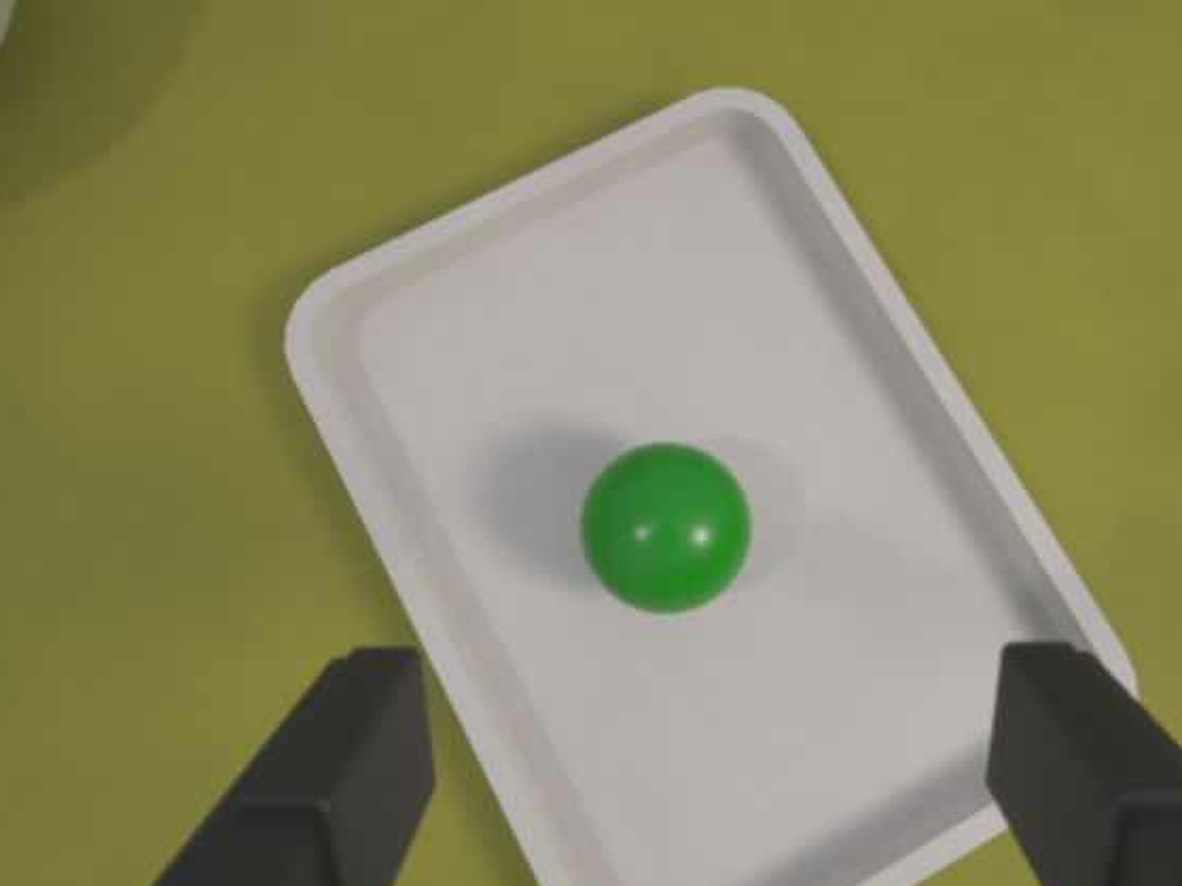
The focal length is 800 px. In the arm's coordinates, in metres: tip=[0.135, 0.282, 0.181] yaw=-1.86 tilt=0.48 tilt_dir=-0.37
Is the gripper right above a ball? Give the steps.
Ball: at (666, 528)
Where the gripper would land: (678, 659)
Error right in the picture ≈ -0.004 m
Error up in the picture ≈ 0.037 m
Picture right, in the arm's axes = (cos(yaw), sin(yaw)) = (cos(-1.86), sin(-1.86)) = (-0.285, -0.958)
Picture up, in the arm's axes = (-sin(yaw), cos(yaw)) = (0.958, -0.285)
Move = error right × picture right + error up × picture up = -0.004 × (-0.285, -0.958) + 0.037 × (0.958, -0.285) = (0.037, -0.007) m
Goal = tip + move = (0.135, 0.282) + (0.037, -0.007) = (0.172, 0.275) m
Length of the move = √(0.037² + (-0.007)²) = 0.038 m
Lined up (within 0.02 m)? 0.038 ≥ 0.02, so no
